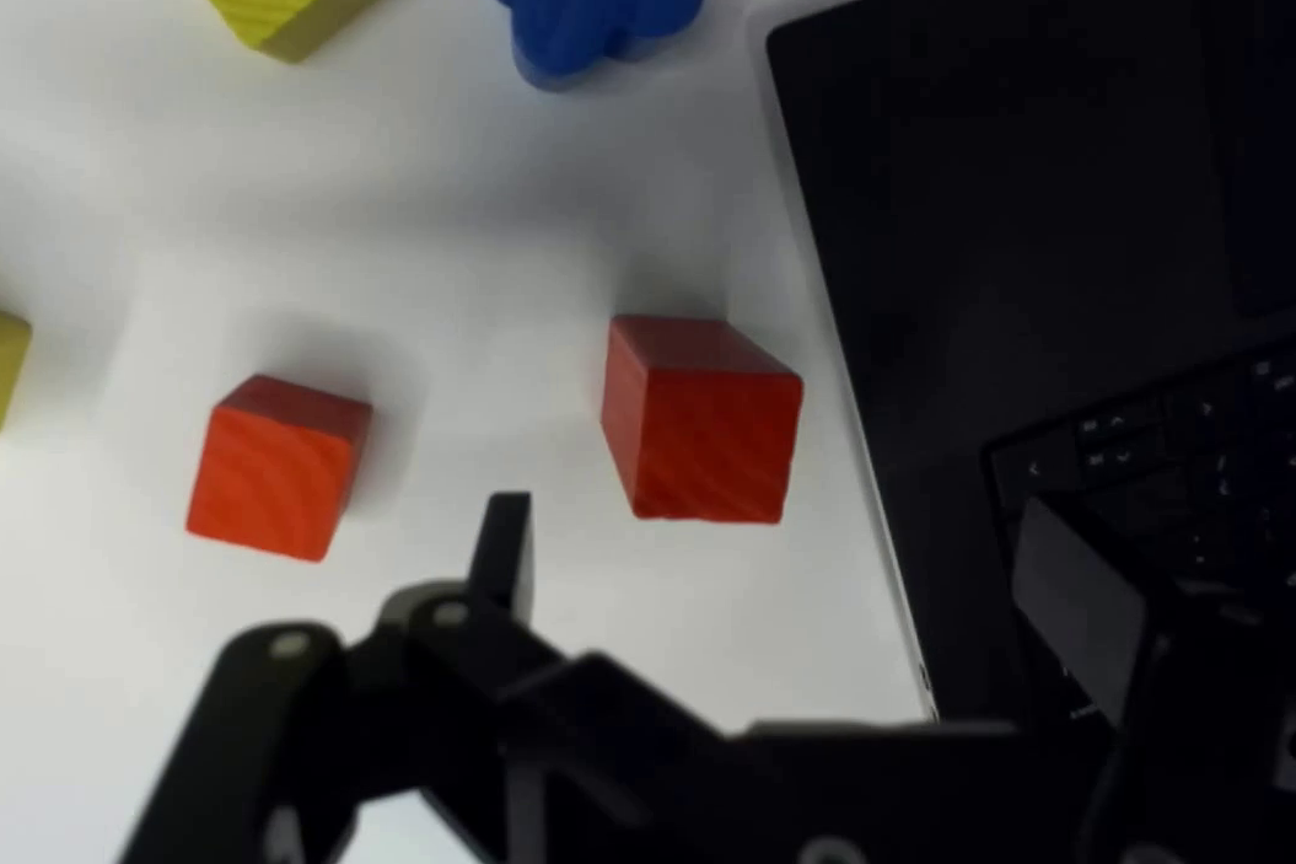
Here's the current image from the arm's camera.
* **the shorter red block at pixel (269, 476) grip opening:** 3 centimeters
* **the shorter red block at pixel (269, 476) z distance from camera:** 19 centimeters
